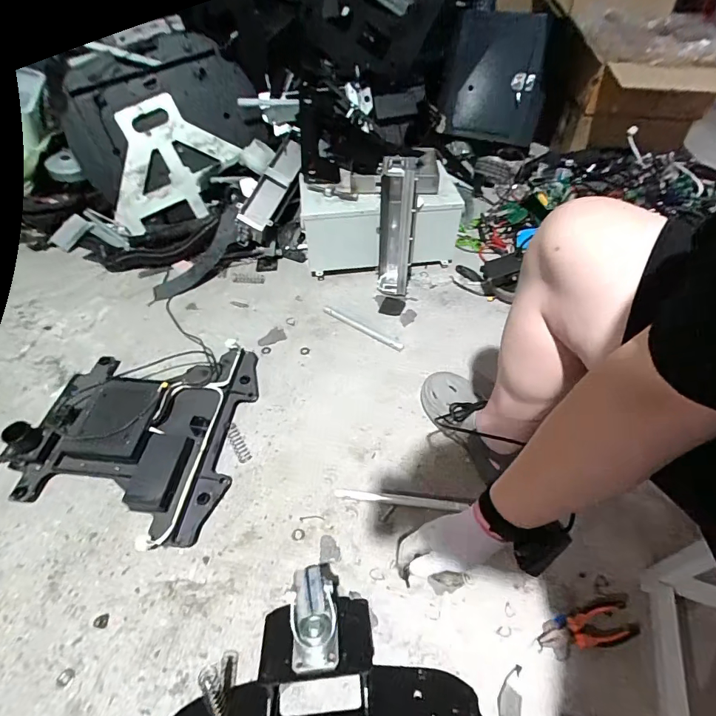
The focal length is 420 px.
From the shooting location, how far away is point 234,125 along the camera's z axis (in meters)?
1.207

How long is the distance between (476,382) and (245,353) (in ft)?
1.811

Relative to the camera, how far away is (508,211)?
130.3cm

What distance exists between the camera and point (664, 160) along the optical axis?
48.77 inches

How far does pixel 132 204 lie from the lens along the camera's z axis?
1233 millimetres

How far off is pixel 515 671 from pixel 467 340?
68.3 centimetres

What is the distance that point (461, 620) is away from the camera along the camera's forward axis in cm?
68.5

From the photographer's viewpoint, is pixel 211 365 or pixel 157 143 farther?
pixel 157 143

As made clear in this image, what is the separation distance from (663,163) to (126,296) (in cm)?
159.2

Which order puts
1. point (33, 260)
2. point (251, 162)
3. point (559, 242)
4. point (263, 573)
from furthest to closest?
point (33, 260)
point (251, 162)
point (263, 573)
point (559, 242)

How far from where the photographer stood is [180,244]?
128.4 cm

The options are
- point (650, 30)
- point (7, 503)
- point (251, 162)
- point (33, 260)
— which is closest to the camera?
point (7, 503)

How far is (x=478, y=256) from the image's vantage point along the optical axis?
125.1cm

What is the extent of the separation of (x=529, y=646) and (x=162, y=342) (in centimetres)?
100.0

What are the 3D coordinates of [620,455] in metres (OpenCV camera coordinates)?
(0.247, 0.092, 0.393)

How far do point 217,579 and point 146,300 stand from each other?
2.492 ft

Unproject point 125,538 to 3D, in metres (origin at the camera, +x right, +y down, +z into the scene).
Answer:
(-0.429, 0.334, 0.771)

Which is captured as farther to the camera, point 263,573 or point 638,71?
point 638,71

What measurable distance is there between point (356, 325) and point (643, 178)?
915 mm

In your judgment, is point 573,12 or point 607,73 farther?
point 573,12

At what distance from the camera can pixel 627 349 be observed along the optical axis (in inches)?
14.85

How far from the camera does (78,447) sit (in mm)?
829

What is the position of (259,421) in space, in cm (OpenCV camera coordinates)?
(-21.7, 14.2, 92.7)
